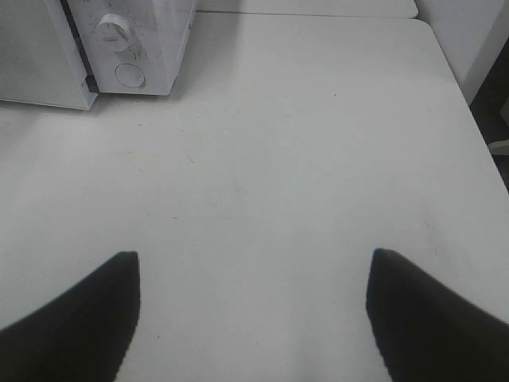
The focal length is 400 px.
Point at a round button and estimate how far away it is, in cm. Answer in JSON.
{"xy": [130, 75], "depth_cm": 49.7}
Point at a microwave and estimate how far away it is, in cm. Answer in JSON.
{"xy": [67, 51], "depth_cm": 47.4}
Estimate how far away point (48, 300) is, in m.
0.364
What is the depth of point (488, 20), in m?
0.519
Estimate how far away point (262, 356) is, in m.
0.333
